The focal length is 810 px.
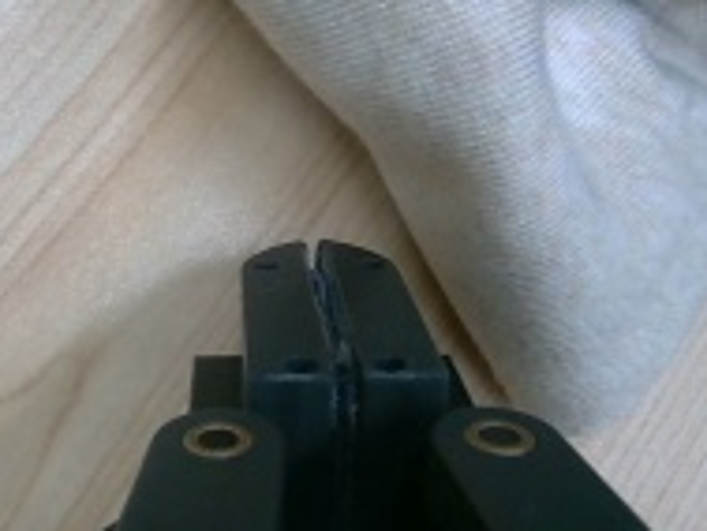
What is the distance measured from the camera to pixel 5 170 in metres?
0.097

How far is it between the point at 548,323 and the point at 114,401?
5.8 cm

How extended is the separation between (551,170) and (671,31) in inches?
1.37

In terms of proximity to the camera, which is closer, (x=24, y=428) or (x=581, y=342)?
(x=24, y=428)

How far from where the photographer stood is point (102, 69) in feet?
0.338

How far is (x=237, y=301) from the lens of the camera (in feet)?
0.349

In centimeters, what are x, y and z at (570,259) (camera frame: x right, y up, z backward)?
(2.8, 0.1, -11.0)

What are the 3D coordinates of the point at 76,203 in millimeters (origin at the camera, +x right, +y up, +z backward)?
(-35, 8, -100)

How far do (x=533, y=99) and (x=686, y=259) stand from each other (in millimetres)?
41

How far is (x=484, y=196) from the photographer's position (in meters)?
0.103

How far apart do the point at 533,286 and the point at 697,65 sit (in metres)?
0.045

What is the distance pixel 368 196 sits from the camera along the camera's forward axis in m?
0.115

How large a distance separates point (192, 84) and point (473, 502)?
6.9cm

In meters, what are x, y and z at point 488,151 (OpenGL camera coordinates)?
(0.016, 0.013, -0.100)

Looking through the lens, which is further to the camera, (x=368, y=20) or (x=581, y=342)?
(x=581, y=342)

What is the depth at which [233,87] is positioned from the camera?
110mm

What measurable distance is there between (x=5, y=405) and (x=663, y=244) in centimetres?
9.2

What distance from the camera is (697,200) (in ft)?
0.415

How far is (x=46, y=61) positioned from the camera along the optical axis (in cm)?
10.0

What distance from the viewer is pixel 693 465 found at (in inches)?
5.18
